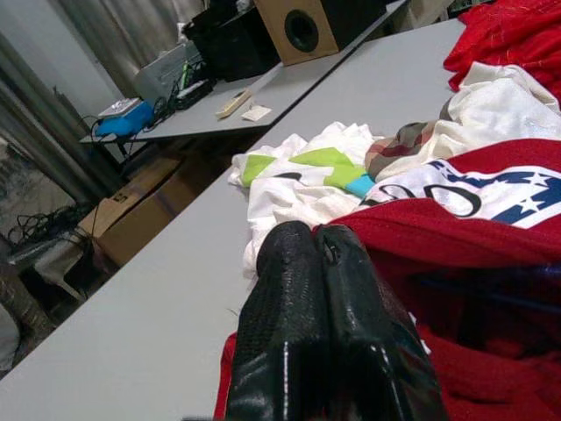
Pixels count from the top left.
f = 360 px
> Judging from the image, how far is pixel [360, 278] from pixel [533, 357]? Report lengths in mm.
149
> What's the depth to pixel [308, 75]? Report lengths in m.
0.908
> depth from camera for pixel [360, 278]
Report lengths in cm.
6.8
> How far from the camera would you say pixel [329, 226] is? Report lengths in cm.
9.2
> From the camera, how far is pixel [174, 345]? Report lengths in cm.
37.7
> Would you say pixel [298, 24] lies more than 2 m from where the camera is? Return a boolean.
false
